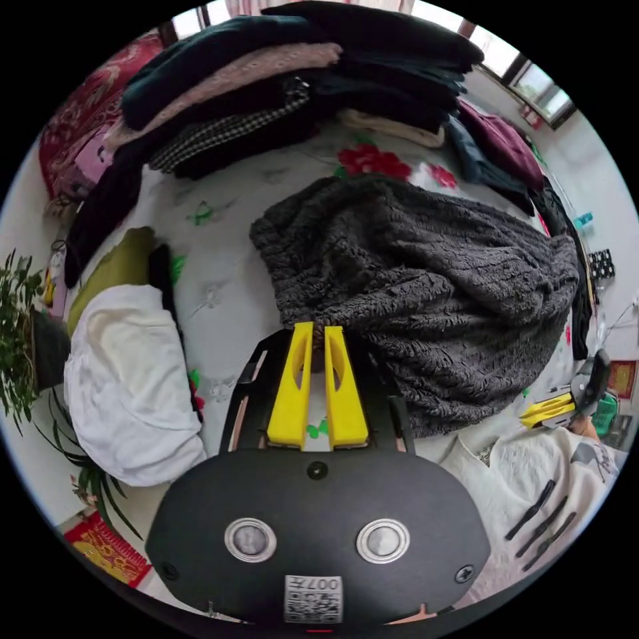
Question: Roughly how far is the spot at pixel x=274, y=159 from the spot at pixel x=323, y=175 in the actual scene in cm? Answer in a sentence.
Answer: Between the spot at pixel x=274, y=159 and the spot at pixel x=323, y=175, the distance is 12.8 centimetres.

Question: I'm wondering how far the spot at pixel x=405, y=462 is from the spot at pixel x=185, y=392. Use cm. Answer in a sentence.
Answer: The 3D distance between the spot at pixel x=185, y=392 and the spot at pixel x=405, y=462 comes to 29.4 centimetres.

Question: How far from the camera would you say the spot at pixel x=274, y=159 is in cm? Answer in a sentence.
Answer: The distance between the lens and the spot at pixel x=274, y=159 is 32.6 centimetres.

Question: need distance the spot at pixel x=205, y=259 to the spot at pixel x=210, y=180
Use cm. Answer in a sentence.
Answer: The distance from the spot at pixel x=205, y=259 to the spot at pixel x=210, y=180 is 22.1 centimetres.

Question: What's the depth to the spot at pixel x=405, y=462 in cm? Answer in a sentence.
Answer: The range from the camera to the spot at pixel x=405, y=462 is 4.6 centimetres.

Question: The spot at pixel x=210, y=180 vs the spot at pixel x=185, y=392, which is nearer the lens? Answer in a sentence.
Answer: Of the spot at pixel x=185, y=392 and the spot at pixel x=210, y=180, the one nearer the lens is the spot at pixel x=185, y=392.

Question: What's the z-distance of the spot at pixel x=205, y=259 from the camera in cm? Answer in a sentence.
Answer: Relative to the camera, the spot at pixel x=205, y=259 sits at a depth of 30.3 centimetres.

